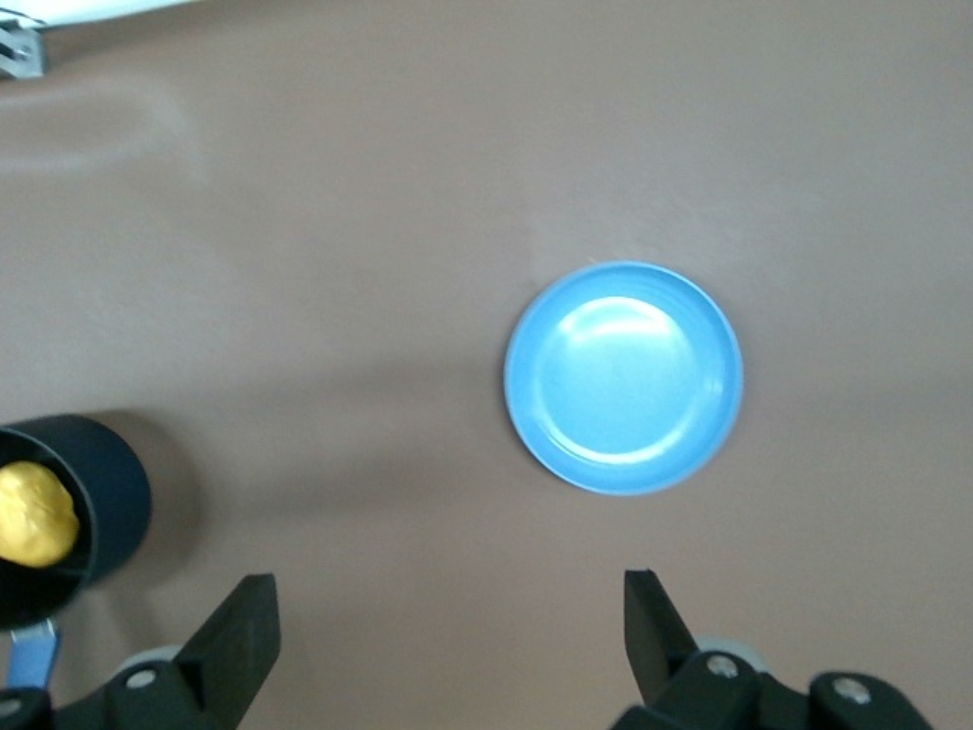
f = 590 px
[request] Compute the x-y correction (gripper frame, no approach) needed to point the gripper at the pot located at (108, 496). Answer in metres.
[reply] Left 0.303 metres, down 0.084 metres.
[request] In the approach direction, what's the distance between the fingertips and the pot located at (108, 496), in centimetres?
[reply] Around 31.5 centimetres.
